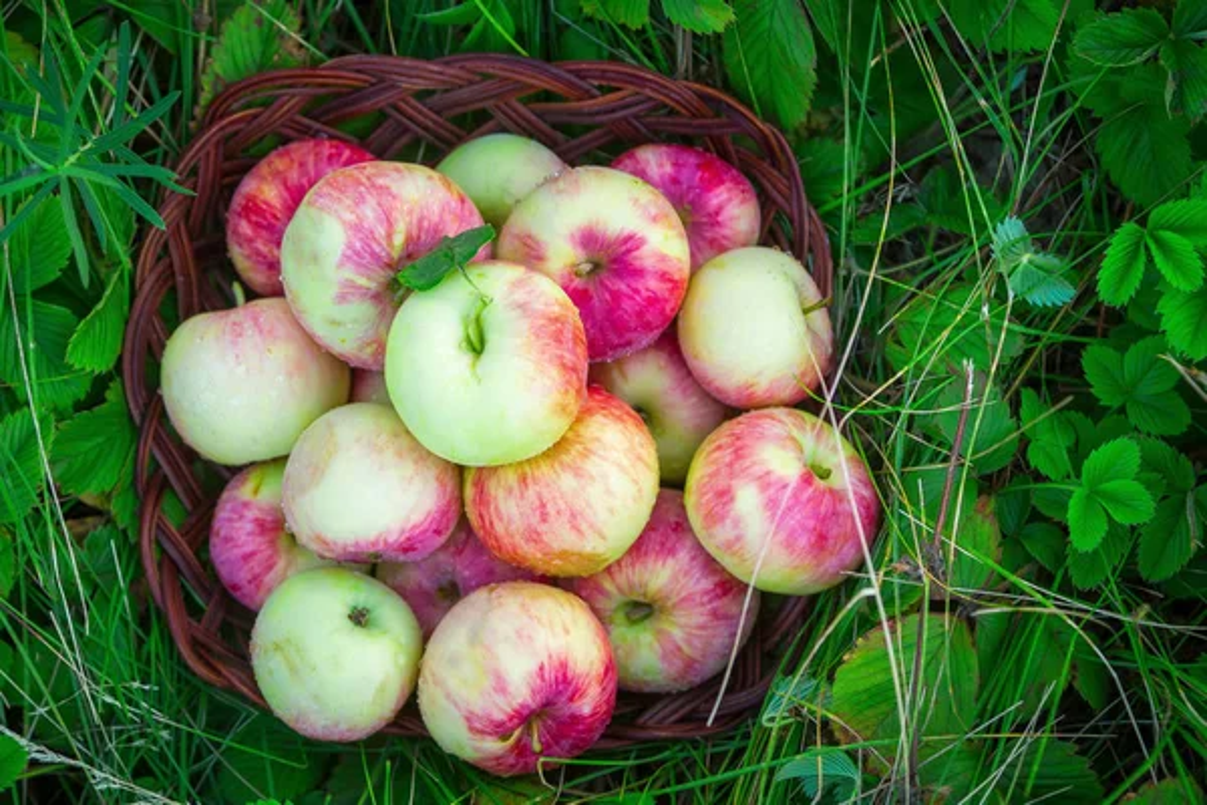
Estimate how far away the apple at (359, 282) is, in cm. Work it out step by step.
Opposite edges: (435, 170), (317, 342)
Real size ≈ 7.5 cm
Apparent size = √((435 − 317)² + (342 − 170)²) = 209 px
Focal length ≈ 1840 px
Depth = focal length × real size / apparent size = 1840 × 7.5 / 209 = 66.0 cm
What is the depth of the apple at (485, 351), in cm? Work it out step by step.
Opposite edges: (491, 260), (490, 467)
Real size ≈ 7.2 cm
Apparent size = √((491 − 490)² + (467 − 260)²) = 207 px
Depth = focal length × real size / apparent size = 1840 × 7.2 / 207 = 64.0 cm
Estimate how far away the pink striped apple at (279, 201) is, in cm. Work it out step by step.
Opposite edges: (345, 140), (245, 285)
Real size ≈ 6.8 cm
Apparent size = √((345 − 245)² + (285 − 140)²) = 176 px
Depth = focal length × real size / apparent size = 1840 × 6.8 / 176 = 71.1 cm
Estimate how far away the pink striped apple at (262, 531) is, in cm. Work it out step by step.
Opposite edges: (231, 478), (281, 582)
Real size ≈ 4.4 cm
Apparent size = √((281 − 231)² + (582 − 478)²) = 115 px
Depth = focal length × real size / apparent size = 1840 × 4.4 / 115 = 70.4 cm
